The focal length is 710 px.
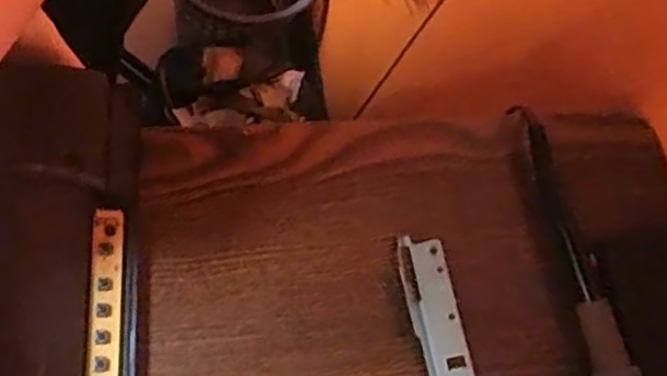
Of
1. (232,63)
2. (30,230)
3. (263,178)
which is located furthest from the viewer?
(232,63)

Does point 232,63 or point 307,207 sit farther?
point 232,63

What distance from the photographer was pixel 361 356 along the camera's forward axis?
1.251 ft

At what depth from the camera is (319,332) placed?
381 millimetres

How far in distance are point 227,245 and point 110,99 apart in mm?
103

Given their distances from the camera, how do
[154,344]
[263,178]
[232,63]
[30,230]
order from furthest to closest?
[232,63], [263,178], [154,344], [30,230]

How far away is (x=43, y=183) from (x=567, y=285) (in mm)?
278

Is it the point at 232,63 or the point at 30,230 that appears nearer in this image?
the point at 30,230

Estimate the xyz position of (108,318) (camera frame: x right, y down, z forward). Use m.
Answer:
(-0.111, 0.065, 0.343)

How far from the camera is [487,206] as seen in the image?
16.44 inches

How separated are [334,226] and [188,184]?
3.29 inches

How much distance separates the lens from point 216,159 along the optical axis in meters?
0.393

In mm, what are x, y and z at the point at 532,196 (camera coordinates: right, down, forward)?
(108, 4, 423)

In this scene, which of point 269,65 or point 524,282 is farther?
point 269,65

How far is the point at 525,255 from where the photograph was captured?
1.347ft

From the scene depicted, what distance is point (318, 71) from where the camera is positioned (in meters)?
1.126

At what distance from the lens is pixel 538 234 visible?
0.416m

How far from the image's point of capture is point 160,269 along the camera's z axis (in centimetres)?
37.0

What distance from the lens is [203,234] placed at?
0.383 m

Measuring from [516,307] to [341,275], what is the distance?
0.092 meters

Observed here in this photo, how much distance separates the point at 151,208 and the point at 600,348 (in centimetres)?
24.1

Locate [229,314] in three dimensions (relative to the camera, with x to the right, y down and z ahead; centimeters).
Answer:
(-5.6, 6.6, 37.5)

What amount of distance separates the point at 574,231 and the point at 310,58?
2.563 feet
